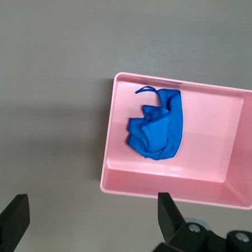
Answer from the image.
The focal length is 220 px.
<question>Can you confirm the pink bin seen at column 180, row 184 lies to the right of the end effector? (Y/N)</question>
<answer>Y.</answer>
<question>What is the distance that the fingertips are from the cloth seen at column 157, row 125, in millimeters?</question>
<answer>That's about 339 mm.</answer>
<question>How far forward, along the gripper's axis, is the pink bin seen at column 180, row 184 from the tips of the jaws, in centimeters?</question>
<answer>33.2 cm ahead.</answer>
